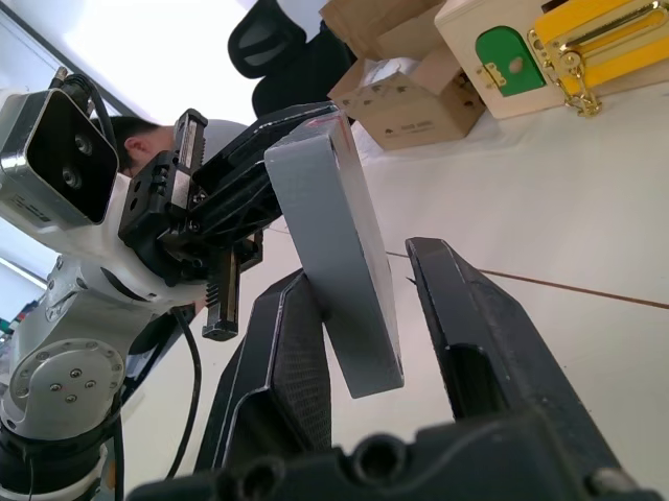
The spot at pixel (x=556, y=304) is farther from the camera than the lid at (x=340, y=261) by 17.2 centimeters.
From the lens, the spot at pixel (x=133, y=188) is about 17.1 centimeters away.
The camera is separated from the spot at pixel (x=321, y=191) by 8.6 centimeters.
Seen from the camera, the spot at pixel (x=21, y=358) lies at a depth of 19.8 centimeters.
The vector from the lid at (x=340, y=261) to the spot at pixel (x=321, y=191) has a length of 1.6 centimeters.
